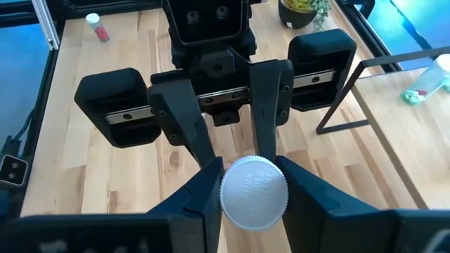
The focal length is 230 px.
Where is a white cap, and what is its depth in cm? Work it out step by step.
Location: (254, 186)
Endpoints: (254, 156), (254, 230)
Span in pixels = 230 - 156 = 74 px
Real span ~ 2.7 cm
Depth = focal length * real span / span in pixels = 230 * 2.7 / 74 = 8.4 cm
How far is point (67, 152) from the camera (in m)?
0.414
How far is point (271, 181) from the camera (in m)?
0.086
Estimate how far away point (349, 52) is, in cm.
16.6
